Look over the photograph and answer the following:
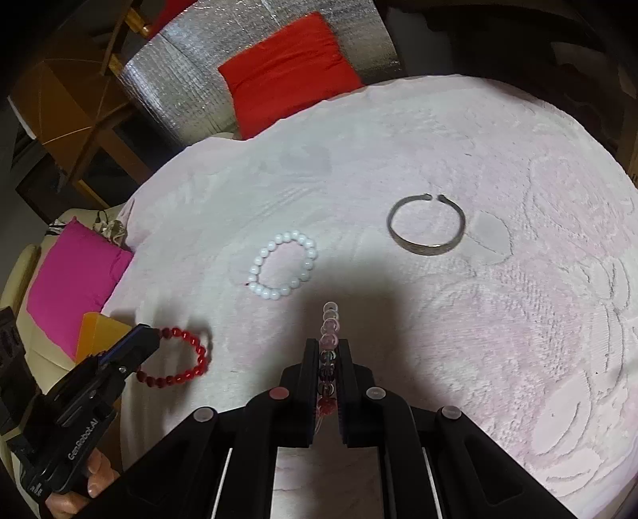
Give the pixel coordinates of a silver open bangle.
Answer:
(426, 230)

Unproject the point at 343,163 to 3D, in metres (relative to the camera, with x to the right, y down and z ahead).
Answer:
(0.023, -0.135, 0.257)

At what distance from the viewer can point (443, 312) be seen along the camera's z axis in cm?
13.8

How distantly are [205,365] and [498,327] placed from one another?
229 mm

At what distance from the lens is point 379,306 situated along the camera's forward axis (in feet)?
0.52

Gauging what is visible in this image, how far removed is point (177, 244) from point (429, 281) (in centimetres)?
38.4

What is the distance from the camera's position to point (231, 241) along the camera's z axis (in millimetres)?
268

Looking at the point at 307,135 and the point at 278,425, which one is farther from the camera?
the point at 307,135

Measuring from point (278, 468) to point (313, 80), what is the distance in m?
0.81

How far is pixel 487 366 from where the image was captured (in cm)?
11.0

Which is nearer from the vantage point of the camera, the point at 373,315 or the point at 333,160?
the point at 373,315

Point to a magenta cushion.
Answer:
(76, 280)

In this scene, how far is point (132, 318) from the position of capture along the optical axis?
0.33 meters

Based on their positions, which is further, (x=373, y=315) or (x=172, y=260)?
(x=172, y=260)

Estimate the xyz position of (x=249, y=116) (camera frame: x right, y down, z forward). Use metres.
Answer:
(-0.226, -0.508, 0.606)

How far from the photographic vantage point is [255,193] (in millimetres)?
311

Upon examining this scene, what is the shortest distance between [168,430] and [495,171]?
406 millimetres

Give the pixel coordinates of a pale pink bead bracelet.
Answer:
[329,331]

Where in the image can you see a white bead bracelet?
(284, 264)

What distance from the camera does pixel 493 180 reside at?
16.5cm

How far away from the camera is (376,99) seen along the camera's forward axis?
342mm
